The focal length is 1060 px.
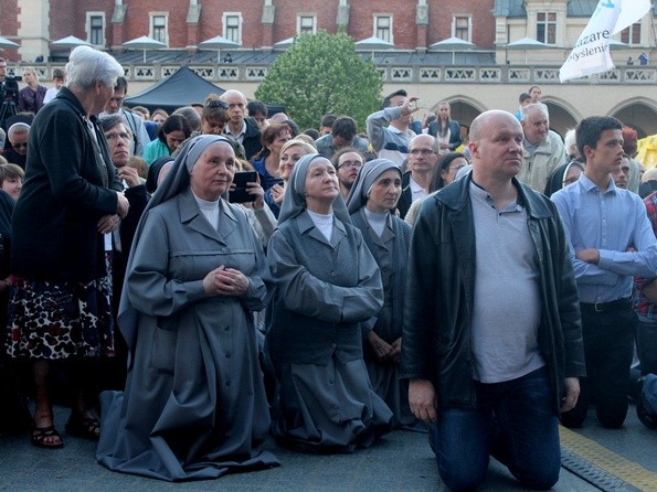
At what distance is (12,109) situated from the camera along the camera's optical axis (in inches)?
661

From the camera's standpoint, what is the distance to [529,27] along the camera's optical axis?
198 feet

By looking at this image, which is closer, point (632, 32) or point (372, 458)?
point (372, 458)

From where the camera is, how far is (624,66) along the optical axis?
52854mm

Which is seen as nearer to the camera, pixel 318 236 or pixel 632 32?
pixel 318 236

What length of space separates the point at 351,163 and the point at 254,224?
1131mm

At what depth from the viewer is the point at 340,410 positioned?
23.1 feet

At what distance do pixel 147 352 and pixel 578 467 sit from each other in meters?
2.80

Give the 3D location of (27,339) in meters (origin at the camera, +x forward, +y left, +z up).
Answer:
(6.79, 1.93, -0.60)

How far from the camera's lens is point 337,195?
292 inches

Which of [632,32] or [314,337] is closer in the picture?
[314,337]

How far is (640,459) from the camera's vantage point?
7.01 metres

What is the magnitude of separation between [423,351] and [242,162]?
3465 mm

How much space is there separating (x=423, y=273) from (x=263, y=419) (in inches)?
63.5

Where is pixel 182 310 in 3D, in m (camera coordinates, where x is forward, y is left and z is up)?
(6.57, 0.90, -0.40)

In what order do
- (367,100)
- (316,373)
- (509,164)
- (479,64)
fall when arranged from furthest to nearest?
(479,64) → (367,100) → (316,373) → (509,164)

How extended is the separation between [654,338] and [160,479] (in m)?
4.43

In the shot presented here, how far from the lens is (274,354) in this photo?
7350 millimetres

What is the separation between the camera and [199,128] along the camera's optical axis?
1016cm

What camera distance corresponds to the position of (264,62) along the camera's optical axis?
58.3 m

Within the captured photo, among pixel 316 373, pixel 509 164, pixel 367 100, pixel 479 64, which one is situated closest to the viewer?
pixel 509 164

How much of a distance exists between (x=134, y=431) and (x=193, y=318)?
788mm

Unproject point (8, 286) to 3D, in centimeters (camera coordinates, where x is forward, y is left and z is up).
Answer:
(715, 215, -27)
